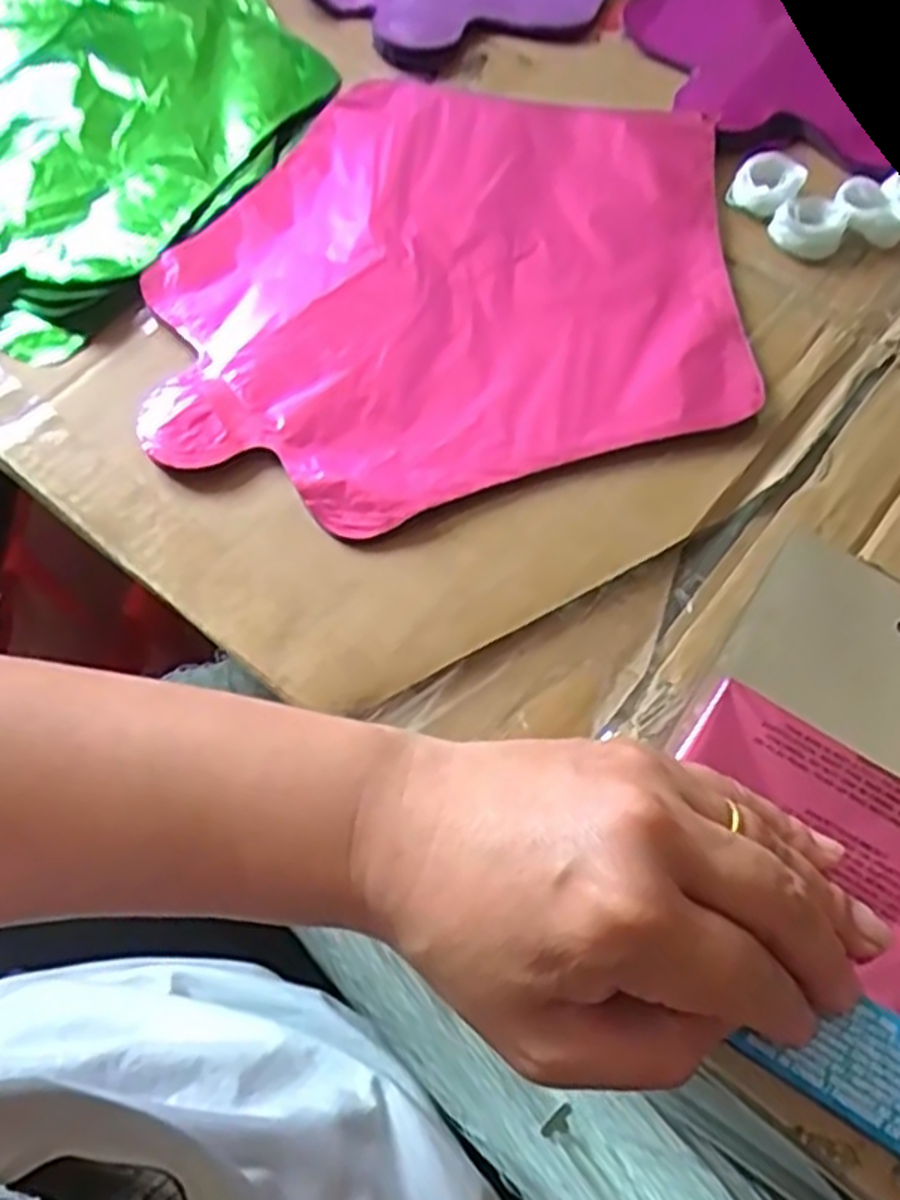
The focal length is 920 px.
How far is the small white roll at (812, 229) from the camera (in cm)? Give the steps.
Edges: (767, 229), (847, 229)
Actual span: about 3.3 cm
Apparent span = 847 - 767 = 80 px
Depth = focal length * actual span / apparent span = 920 * 3.3 / 80 = 38.0 cm
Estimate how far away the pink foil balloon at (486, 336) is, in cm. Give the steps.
Edges: (144, 299), (738, 303)
Actual span: about 24.2 cm
Apparent span = sqrt((738 - 144)^2 + (303 - 299)^2) = 594 px
Depth = focal length * actual span / apparent span = 920 * 24.2 / 594 = 37.5 cm
